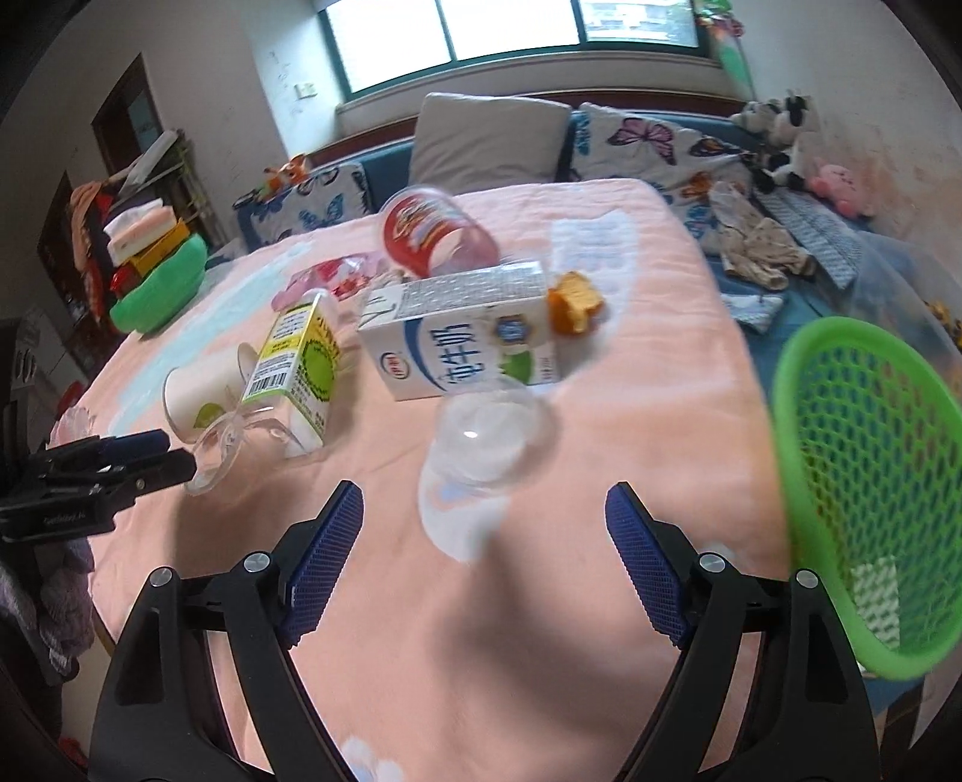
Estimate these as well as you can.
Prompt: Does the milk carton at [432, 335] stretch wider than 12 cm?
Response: no

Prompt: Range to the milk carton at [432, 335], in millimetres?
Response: 199 mm.

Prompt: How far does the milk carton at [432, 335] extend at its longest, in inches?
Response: 4.1 in end to end.

